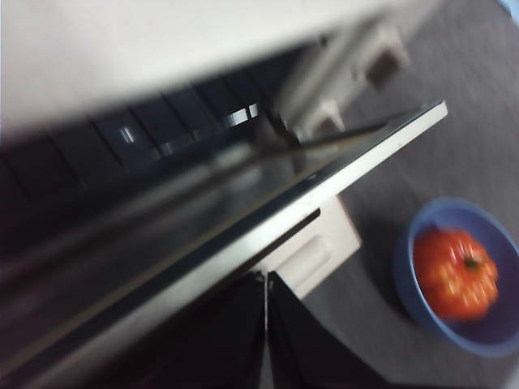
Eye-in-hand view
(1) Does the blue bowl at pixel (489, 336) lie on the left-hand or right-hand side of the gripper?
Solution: Right.
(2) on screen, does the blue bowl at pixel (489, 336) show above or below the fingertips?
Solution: Below.
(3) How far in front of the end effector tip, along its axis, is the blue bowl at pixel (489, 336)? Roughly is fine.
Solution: Roughly 6 inches.
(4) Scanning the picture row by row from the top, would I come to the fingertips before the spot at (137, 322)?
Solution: Yes.
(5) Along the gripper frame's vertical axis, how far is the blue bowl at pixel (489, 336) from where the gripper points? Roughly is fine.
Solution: Down: 6 inches.
